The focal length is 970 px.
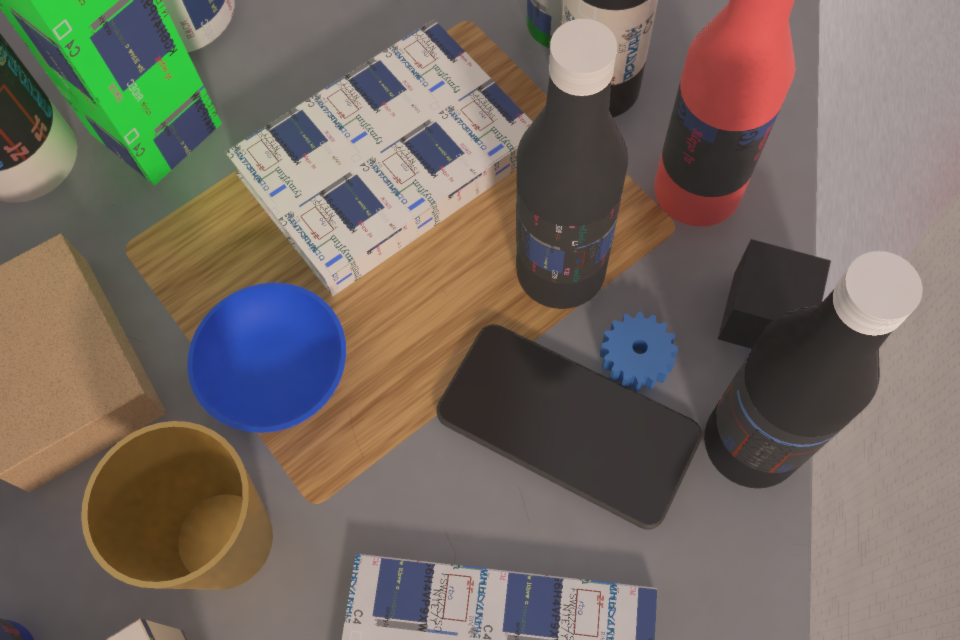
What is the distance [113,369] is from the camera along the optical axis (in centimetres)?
58.8

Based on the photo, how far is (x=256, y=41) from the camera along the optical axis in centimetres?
73.2

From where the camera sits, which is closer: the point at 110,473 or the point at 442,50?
the point at 110,473

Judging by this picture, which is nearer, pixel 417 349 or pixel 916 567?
pixel 417 349

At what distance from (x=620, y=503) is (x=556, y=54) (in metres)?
0.275

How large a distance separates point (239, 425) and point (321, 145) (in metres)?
0.201

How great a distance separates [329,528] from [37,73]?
0.416m

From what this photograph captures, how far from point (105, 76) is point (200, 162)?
116mm

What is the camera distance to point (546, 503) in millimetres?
591

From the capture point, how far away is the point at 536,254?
1.900 ft

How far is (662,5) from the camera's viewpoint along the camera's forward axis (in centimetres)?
73.2

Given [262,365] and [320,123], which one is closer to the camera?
[262,365]

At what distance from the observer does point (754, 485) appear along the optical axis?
584mm

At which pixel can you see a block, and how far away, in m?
(770,290), 0.586 m

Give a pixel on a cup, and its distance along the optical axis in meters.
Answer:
(175, 511), 0.577 meters

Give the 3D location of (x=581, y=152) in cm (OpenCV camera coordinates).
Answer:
(5.1, -8.4, 48.6)

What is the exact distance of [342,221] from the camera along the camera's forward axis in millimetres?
638

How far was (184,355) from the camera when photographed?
2.086ft

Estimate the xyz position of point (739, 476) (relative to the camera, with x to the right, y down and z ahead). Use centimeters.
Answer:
(15.4, 9.3, 57.7)
